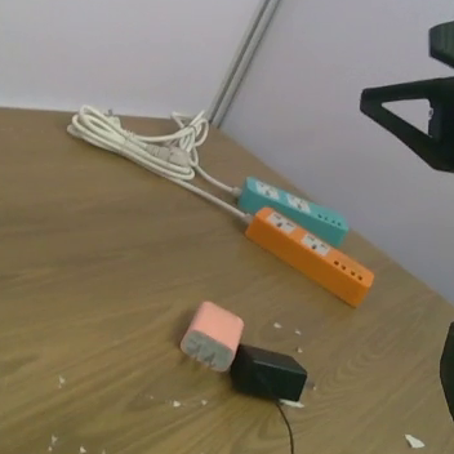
Q1. If depth keying removed only the more distant of the orange power strip located at (311, 256) and the black plug, would the black plug disappear from the picture?
Options: yes | no
A1. no

Q2. Does the right half of the photo contain more or less of the orange power strip located at (311, 256) than the left half?
Options: less | more
A2. more

Q3. Does hugging the left side of the frame give less or more clearance from the orange power strip located at (311, 256) than hugging the right side?
Options: more | less
A3. more

Q4. To focus on the teal power strip located at (293, 208) instead of the black plug, should a photographer set the lens nearer or farther?
Options: nearer | farther
A4. farther

